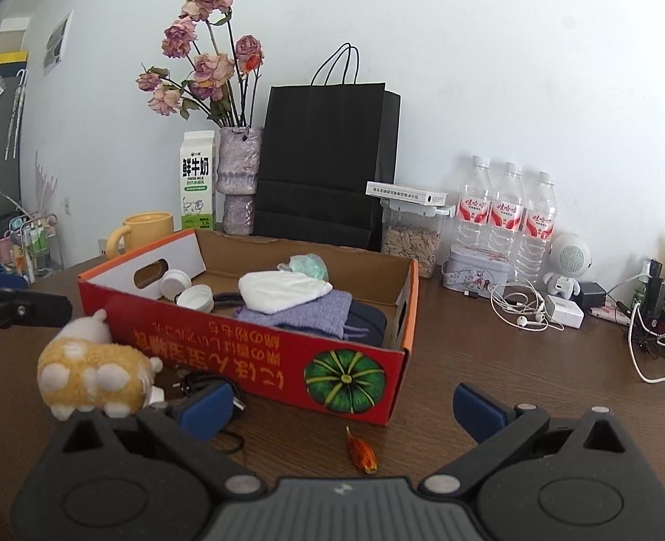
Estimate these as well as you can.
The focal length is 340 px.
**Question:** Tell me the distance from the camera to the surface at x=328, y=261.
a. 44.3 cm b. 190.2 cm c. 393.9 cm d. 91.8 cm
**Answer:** a. 44.3 cm

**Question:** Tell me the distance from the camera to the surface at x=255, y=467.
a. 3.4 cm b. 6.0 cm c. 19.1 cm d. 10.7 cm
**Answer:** c. 19.1 cm

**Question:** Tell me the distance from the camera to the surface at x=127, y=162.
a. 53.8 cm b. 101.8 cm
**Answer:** b. 101.8 cm

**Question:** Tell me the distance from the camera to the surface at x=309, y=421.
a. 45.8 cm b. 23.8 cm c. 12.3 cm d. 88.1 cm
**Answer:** b. 23.8 cm

